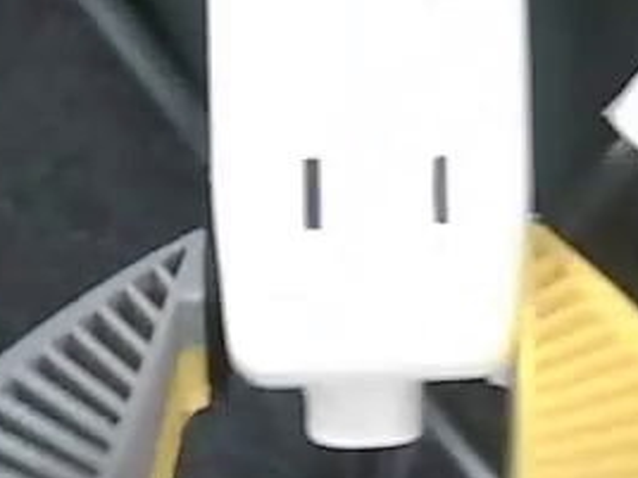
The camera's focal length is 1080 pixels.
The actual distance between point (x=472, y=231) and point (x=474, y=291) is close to 0.6 centimetres.
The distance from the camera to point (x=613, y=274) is 12.9 centimetres.
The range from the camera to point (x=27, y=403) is 9.9 centimetres.
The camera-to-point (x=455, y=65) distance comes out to 10.1 centimetres.
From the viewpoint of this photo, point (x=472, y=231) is 10.6 centimetres away.
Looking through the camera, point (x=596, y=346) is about 10.8 centimetres away.
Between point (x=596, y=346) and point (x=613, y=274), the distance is 2.3 centimetres.
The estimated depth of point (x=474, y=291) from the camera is 10.8 centimetres.
